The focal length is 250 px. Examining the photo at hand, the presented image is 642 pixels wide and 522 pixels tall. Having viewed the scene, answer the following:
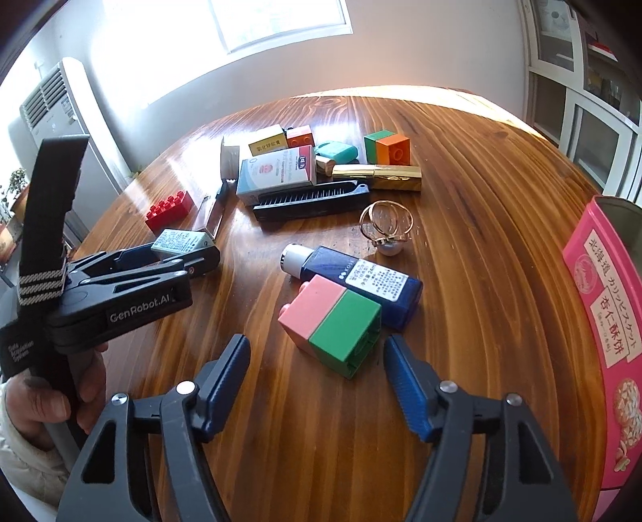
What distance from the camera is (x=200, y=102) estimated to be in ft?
3.472

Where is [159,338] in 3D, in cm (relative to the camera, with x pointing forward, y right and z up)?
(16.2, -12.3, -5.0)

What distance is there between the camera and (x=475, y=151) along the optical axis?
0.770ft

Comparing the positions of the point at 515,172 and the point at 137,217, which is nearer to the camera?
the point at 515,172

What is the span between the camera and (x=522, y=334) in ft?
0.347

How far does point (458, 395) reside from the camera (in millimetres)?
66

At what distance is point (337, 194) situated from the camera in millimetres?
192

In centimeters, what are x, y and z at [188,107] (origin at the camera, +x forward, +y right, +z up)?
(107.2, -75.4, 99.2)

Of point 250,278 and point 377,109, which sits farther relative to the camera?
point 377,109

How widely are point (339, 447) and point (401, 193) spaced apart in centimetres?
19.9

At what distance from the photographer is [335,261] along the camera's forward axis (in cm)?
14.2

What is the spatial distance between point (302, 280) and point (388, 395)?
82mm

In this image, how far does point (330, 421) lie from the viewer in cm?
10.8

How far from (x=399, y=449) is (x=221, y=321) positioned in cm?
13.5

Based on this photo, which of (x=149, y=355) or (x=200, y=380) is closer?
(x=200, y=380)

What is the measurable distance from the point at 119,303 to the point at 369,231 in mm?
167

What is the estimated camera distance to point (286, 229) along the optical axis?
8.05 inches
